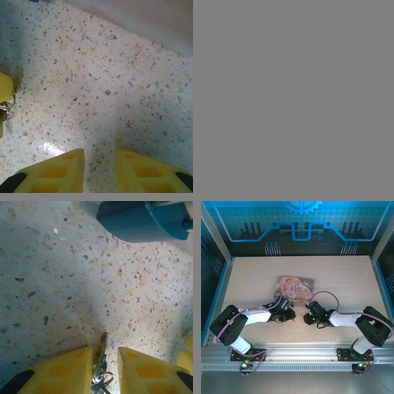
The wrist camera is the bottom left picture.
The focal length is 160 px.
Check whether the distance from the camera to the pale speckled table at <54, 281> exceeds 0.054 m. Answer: Yes
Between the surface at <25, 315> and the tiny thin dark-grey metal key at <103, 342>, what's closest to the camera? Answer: Going with the surface at <25, 315>.
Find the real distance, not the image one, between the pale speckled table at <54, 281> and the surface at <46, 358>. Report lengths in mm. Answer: 39 mm
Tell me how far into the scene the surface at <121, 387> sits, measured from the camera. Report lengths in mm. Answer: The surface at <121, 387> sits about 77 mm away.
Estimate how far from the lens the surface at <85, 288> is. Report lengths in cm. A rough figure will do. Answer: Around 8 cm.
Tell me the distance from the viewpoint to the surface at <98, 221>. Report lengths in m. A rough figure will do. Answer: The camera is 0.07 m from the surface at <98, 221>.
